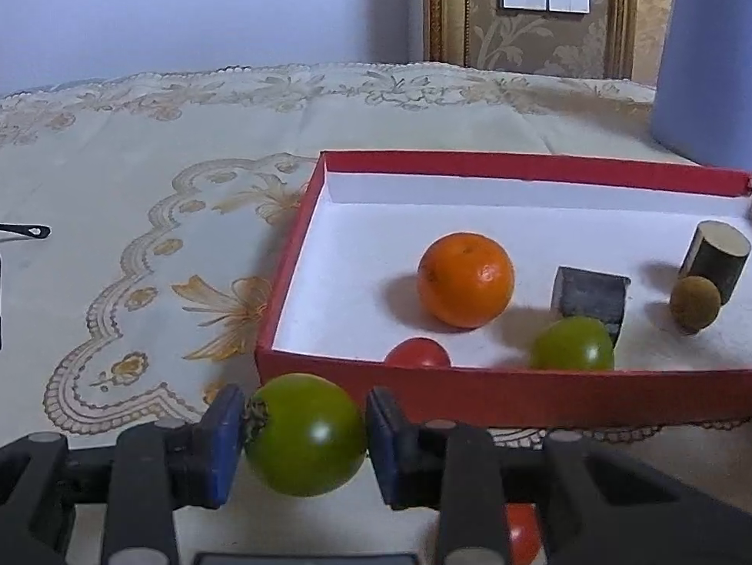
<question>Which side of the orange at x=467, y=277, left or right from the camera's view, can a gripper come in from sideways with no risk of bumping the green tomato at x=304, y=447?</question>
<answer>right</answer>
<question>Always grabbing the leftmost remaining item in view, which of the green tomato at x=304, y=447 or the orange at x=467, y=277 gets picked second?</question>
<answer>the orange</answer>
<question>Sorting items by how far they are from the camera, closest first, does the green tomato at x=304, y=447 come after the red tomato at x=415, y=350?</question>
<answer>no</answer>
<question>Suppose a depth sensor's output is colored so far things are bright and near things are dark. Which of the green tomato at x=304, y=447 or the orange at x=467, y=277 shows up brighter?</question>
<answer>the orange</answer>
